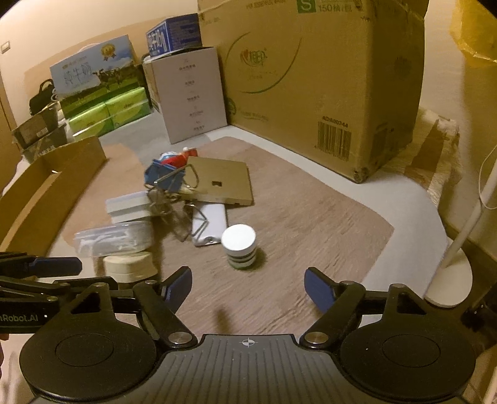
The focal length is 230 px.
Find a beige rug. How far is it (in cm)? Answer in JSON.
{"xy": [304, 223], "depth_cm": 25.4}
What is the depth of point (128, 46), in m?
0.519
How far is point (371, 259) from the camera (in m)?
0.207
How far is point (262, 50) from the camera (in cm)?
29.5
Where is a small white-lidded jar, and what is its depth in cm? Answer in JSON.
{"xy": [239, 240], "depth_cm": 20.7}
